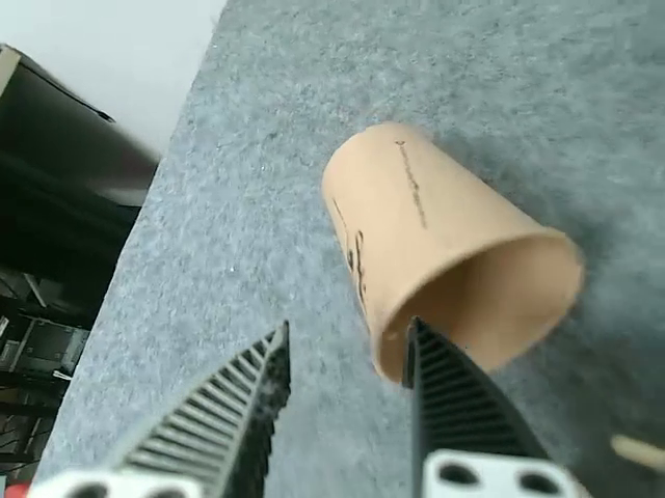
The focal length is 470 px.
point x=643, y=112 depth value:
17.7 centimeters
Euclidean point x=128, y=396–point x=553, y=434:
23.5 centimeters
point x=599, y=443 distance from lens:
15.3 centimeters
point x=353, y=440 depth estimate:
19.7 centimeters
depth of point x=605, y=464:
15.0 centimeters
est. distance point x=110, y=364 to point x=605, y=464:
27.6 centimeters
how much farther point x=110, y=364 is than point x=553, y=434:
14.2 centimeters
